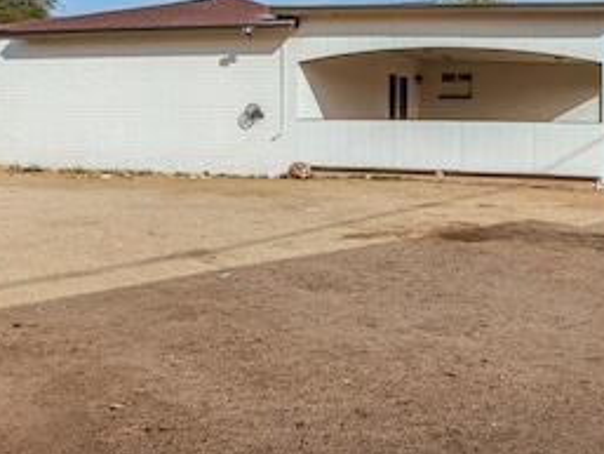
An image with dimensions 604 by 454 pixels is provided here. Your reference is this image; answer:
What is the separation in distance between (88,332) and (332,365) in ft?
5.10

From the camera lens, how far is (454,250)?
6.66m

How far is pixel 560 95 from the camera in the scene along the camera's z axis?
17903mm

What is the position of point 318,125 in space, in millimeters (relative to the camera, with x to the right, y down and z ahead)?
(402, -2083, 13776)

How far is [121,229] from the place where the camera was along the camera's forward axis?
320 inches

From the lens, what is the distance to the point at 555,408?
303cm

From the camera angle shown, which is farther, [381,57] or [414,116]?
[414,116]

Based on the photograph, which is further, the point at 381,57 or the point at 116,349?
the point at 381,57

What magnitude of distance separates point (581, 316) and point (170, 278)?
10.4 feet

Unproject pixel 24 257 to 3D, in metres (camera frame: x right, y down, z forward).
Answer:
(-2.32, 0.19, 6.68)

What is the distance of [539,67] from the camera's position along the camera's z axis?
17.6m

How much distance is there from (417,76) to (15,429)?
17552 millimetres

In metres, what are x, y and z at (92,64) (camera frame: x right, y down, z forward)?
(-4.38, -3.62, 15.56)

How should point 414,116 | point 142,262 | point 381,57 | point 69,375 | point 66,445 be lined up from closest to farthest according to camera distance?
1. point 66,445
2. point 69,375
3. point 142,262
4. point 381,57
5. point 414,116

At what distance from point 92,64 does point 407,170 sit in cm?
737

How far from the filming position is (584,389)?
322 cm

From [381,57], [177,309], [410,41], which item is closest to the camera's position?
[177,309]

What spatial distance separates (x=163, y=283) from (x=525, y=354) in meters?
2.93

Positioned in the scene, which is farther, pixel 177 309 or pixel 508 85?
pixel 508 85

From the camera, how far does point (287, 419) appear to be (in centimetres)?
313

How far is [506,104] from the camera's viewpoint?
18.5 m

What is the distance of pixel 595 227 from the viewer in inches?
310

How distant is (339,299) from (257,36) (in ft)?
32.7
